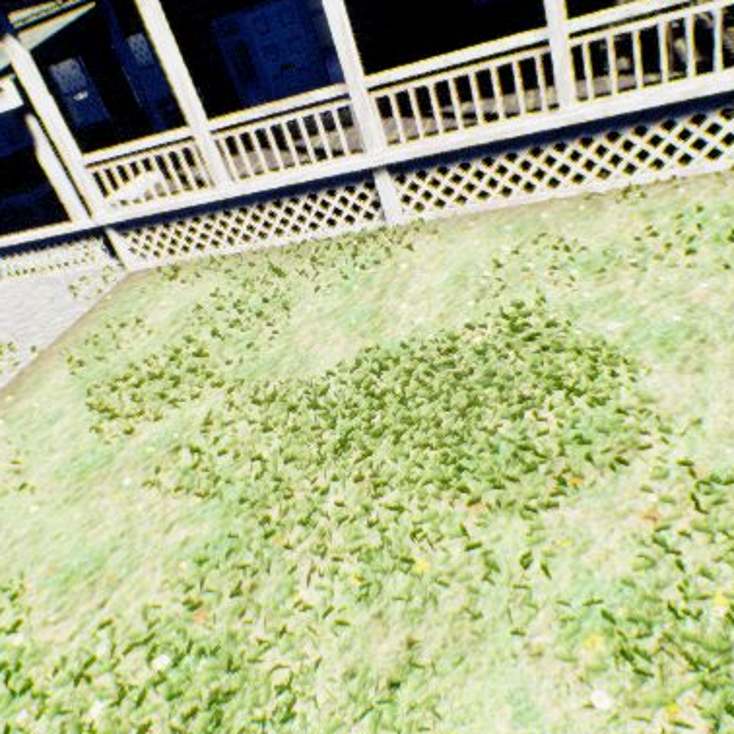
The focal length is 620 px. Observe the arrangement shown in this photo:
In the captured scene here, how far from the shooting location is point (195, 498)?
540 centimetres

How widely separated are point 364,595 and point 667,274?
13.8 feet

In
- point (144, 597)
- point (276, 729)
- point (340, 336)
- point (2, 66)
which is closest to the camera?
point (276, 729)

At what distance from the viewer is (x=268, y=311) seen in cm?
790

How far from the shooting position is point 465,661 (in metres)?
3.67

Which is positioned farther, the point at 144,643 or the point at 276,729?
the point at 144,643

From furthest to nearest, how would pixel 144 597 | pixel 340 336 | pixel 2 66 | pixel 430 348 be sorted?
pixel 2 66 → pixel 340 336 → pixel 430 348 → pixel 144 597

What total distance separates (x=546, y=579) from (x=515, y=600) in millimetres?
233

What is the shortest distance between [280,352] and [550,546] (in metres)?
3.83

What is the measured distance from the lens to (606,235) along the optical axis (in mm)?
6996

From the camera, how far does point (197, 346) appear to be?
7574mm

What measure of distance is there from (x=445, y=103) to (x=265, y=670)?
8.77m

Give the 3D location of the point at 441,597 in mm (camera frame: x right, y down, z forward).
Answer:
(450, 1402, 4018)

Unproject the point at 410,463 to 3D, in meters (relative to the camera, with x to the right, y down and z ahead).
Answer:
(0.33, 0.73, 4.94)

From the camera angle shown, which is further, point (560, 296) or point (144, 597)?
point (560, 296)

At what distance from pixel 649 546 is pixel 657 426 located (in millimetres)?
1018

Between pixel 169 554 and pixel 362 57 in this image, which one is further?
pixel 362 57

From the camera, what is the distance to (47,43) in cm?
1012

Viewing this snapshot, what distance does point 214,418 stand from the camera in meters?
6.25

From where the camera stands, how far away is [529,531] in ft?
13.9

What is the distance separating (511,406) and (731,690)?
2314 millimetres

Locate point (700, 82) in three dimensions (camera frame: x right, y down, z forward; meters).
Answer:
(3.73, -3.22, 6.94)

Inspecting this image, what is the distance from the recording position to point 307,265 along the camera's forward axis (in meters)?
8.74
